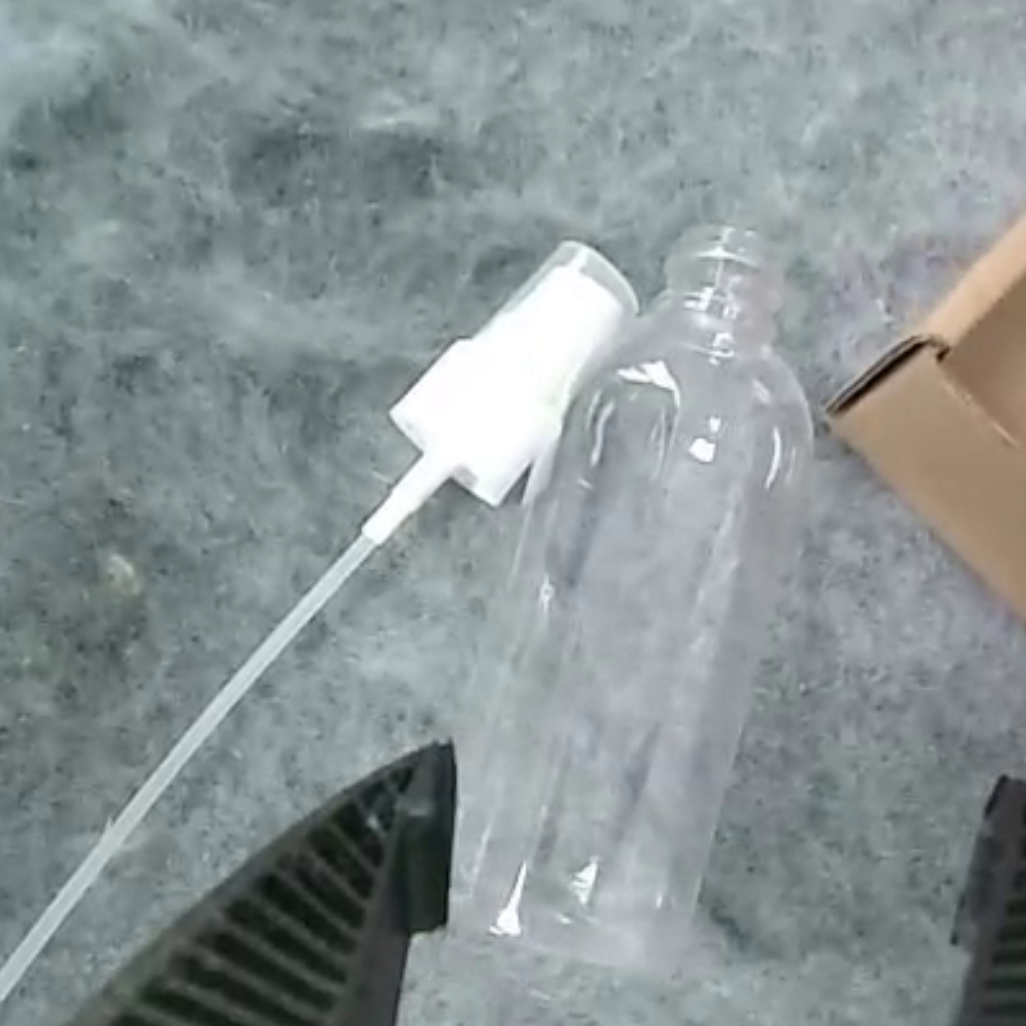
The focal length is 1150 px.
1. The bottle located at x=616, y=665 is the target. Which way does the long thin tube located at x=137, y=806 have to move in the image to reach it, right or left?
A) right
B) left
A) right
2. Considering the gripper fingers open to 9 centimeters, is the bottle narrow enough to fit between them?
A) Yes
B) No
A) Yes
